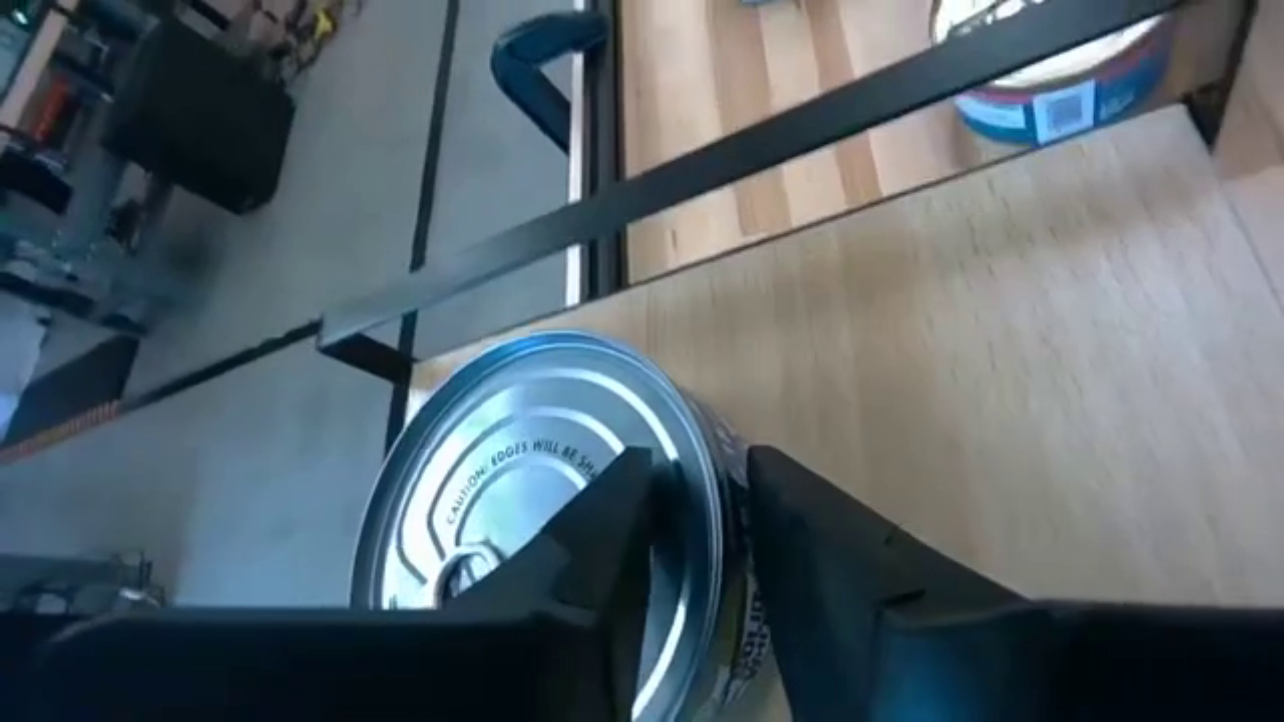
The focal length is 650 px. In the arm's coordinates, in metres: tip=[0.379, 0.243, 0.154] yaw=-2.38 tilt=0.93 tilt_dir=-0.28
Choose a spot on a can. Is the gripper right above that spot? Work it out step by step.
Can: at (524, 424)
Spot straight below the gripper: (706, 480)
Error right in the image ≈ -0.029 m
Error up in the image ≈ 0.012 m
Image right, in the arm's axes = (cos(yaw), sin(yaw)) = (cos(-2.38), sin(-2.38)) = (-0.724, -0.690)
Image up, in the arm's axes = (-sin(yaw), cos(yaw)) = (0.690, -0.724)
Move = error right · image right + error up · image up = -0.029 · (-0.724, -0.690) + 0.012 · (0.690, -0.724) = (0.029, 0.011) m
New position = tip + move = (0.379, 0.243) + (0.029, 0.011) = (0.408, 0.254) m
Distance to move = √(0.029² + 0.011²) = 0.031 m
Lined up (within 0.02 m)? 0.031 ≥ 0.02, so no
